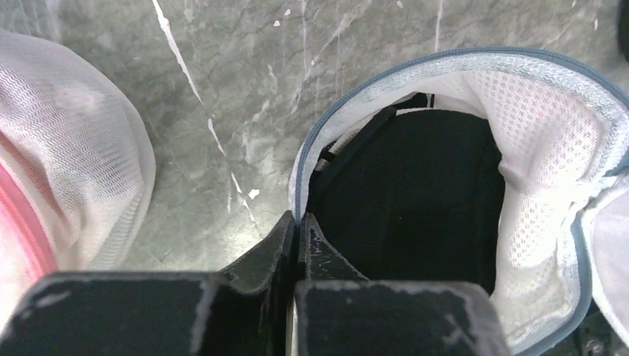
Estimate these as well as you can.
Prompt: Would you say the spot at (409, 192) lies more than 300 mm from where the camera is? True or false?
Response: false

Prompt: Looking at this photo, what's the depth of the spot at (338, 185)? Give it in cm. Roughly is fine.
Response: 17 cm

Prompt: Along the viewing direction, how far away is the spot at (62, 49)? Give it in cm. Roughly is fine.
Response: 17 cm

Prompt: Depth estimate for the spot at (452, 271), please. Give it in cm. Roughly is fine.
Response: 19 cm

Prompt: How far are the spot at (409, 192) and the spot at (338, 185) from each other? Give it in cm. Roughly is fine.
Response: 4 cm

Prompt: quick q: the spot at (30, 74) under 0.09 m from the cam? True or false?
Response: false

